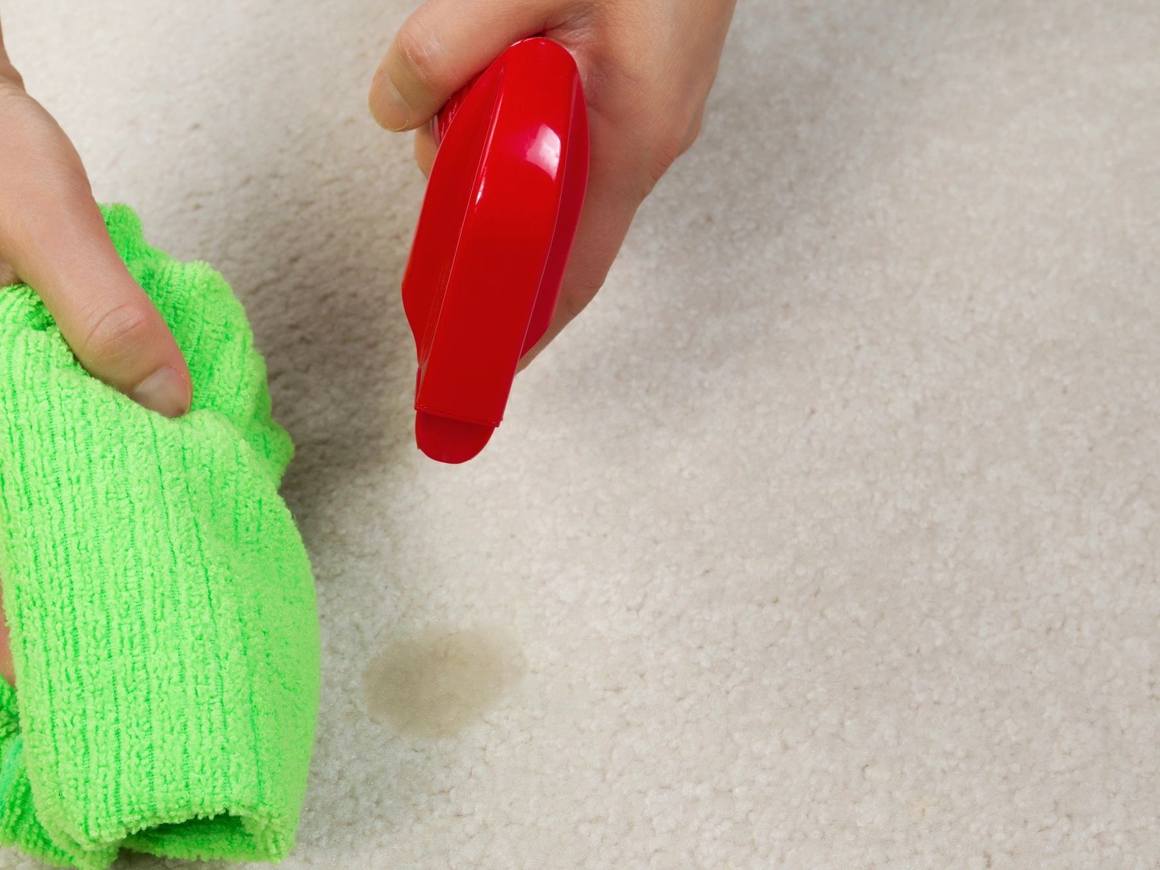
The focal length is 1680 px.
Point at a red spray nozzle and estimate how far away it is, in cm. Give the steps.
Pixel: (492, 240)
Edges: (443, 461), (538, 37)
Span in the image = √((538 − 443)² + (461 − 37)²) = 435 px
True span ≈ 9.5 cm
Depth = focal length × true span ÷ span in the image = 1680 × 9.5 ÷ 435 = 36.7 cm
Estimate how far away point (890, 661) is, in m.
0.432
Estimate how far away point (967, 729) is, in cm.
42.3
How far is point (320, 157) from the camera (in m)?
0.519
